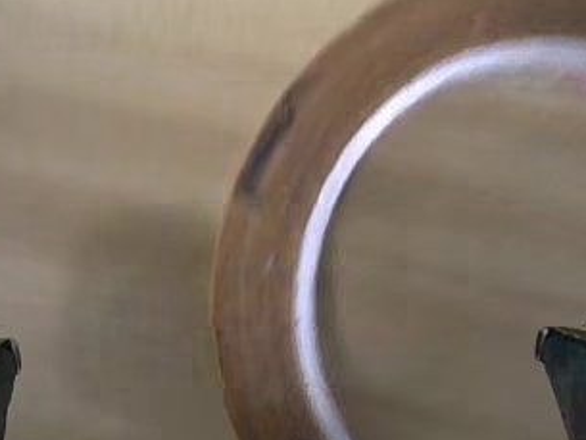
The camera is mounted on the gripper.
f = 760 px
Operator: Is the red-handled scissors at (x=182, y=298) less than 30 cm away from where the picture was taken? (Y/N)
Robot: I don't see any red-handled scissors in this image.
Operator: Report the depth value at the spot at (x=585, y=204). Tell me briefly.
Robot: 14.0 cm.
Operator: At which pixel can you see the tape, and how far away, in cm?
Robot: (x=531, y=308), 13.5 cm
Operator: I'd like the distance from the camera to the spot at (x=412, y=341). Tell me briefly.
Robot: 12.9 cm, roughly.
